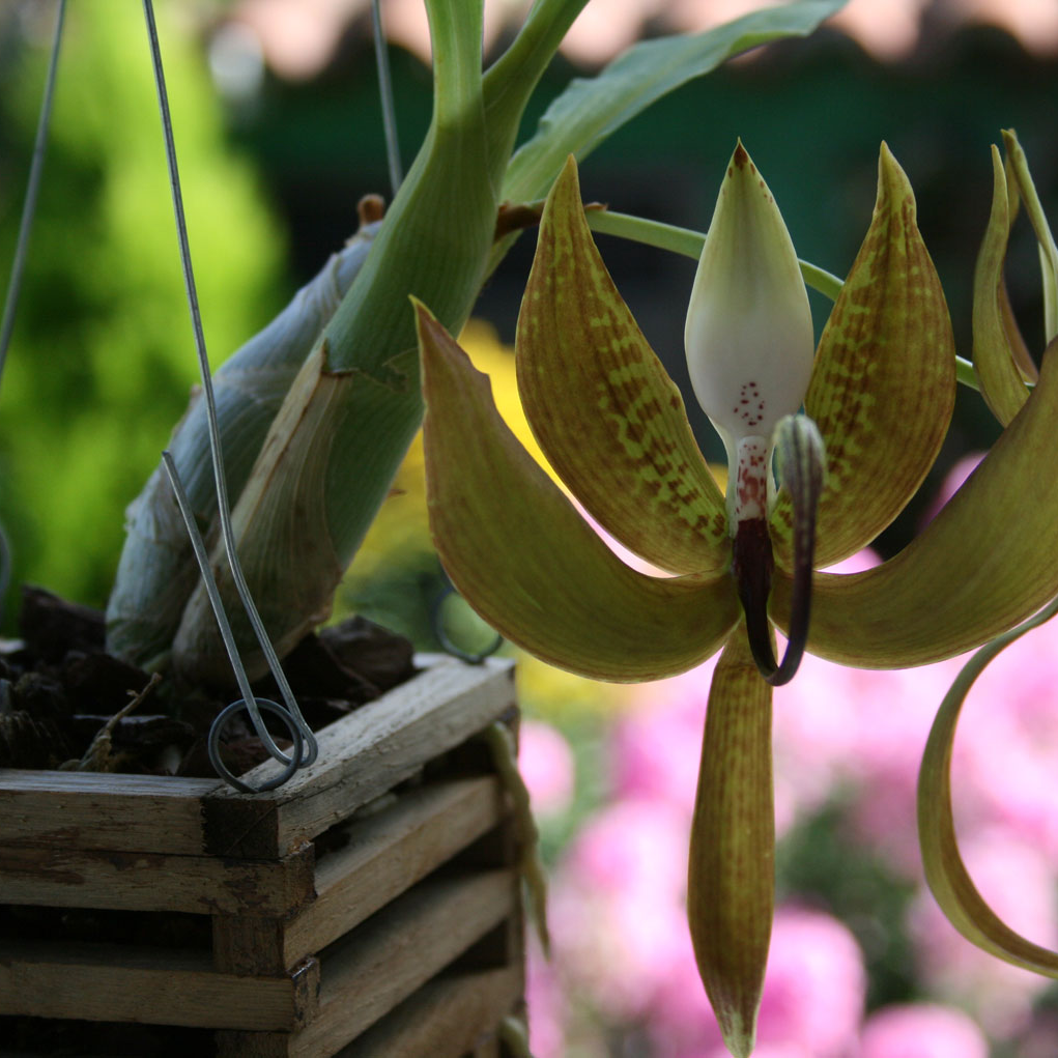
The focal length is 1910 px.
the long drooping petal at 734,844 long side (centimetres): 5.8
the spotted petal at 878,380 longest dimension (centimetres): 5.3
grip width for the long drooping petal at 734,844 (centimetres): 1.1
